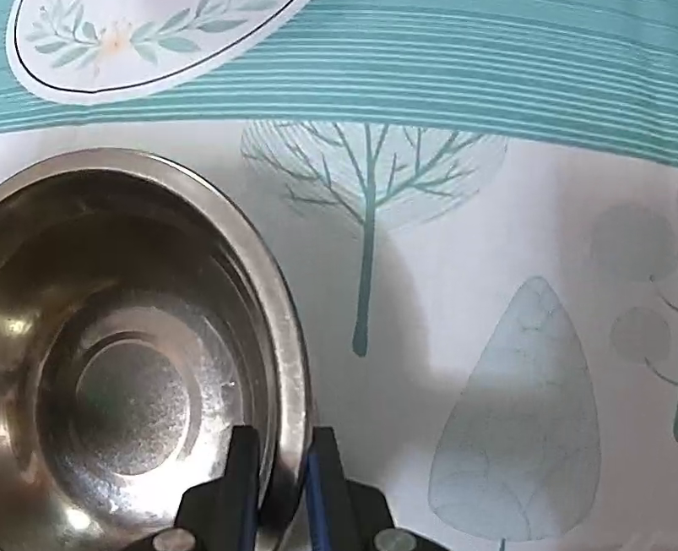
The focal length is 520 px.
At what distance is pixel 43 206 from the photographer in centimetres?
14.5

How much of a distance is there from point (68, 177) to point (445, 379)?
133 mm

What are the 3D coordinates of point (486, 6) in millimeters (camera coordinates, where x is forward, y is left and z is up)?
(193, -65, 114)

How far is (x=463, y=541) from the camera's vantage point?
5.77 inches

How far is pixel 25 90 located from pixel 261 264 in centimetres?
19.2

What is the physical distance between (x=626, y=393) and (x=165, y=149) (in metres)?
0.193

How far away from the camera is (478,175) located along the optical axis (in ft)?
0.575

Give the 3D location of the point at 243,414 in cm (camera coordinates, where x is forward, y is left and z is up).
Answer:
(15.6, 3.0, -4.4)

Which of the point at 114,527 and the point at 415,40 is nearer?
the point at 114,527

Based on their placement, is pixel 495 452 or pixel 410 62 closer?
pixel 495 452

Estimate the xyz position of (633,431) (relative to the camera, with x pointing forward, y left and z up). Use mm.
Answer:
(147, -100, -50)

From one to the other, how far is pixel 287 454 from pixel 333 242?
8.4 centimetres

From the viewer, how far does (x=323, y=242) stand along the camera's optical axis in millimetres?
176

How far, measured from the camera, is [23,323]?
16.1 centimetres

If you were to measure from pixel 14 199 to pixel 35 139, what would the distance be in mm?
86

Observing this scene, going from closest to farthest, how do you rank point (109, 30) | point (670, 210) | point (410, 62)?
point (670, 210) < point (410, 62) < point (109, 30)

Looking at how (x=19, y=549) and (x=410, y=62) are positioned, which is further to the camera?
(x=410, y=62)

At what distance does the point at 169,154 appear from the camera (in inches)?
7.58

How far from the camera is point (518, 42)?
18.7cm

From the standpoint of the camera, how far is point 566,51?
0.184 m

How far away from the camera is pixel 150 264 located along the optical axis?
6.30 inches

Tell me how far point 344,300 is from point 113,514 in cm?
11.0

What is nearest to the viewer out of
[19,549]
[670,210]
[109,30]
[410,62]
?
[19,549]
